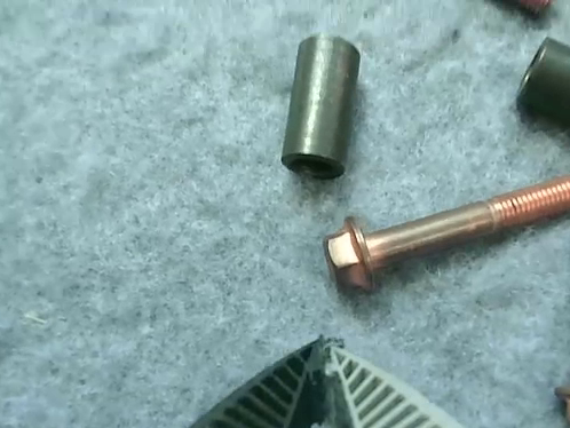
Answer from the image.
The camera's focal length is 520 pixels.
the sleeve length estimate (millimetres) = 37
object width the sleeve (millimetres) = 17
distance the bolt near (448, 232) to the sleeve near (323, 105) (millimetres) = 47
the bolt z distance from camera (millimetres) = 138
